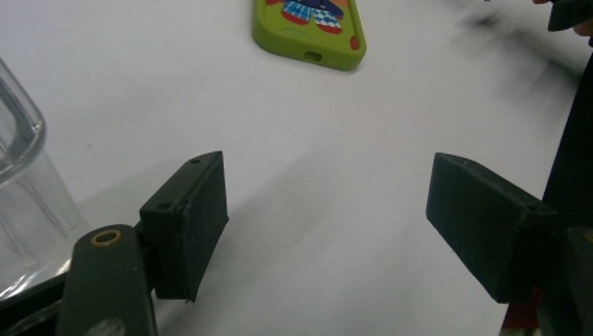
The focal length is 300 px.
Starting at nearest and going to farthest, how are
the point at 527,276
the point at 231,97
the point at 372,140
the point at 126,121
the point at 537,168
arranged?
the point at 527,276
the point at 126,121
the point at 231,97
the point at 372,140
the point at 537,168

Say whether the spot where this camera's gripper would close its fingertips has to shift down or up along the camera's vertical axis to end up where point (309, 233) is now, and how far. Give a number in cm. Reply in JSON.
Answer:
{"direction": "down", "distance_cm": 2.8}

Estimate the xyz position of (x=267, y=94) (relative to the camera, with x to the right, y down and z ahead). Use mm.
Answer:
(-16, -41, 170)

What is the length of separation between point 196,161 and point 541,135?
287 mm

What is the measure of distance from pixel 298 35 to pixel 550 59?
0.320 meters

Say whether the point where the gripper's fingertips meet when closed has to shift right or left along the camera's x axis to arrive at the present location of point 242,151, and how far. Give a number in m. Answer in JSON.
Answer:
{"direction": "left", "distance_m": 0.036}

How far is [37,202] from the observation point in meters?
0.109

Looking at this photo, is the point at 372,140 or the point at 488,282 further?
the point at 372,140

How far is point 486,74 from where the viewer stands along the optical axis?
27.1cm

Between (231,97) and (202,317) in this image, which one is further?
(231,97)

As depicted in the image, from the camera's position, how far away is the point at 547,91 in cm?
29.4

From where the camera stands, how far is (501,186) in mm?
74

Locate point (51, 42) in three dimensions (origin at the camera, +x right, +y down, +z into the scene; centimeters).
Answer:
(-11.5, -5.9, 14.1)

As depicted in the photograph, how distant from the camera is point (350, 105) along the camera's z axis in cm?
18.9

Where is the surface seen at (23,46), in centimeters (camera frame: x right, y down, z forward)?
(-12.3, -5.4, 13.5)

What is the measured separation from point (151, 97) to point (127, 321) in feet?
0.403

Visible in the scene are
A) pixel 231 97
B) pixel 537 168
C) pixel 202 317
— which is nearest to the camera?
pixel 202 317

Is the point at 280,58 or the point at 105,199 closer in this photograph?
the point at 105,199

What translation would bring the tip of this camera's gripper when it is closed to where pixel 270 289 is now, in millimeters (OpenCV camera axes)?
(-20, 46, 9)

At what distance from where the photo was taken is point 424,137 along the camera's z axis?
199mm

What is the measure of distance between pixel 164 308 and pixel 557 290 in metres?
0.112

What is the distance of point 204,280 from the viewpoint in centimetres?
11.5

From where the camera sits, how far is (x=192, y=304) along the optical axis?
0.109m

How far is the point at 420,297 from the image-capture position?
0.464ft

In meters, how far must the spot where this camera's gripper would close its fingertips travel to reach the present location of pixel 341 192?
0.047

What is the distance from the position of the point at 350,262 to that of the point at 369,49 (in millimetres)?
161

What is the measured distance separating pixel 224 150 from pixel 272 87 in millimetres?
52
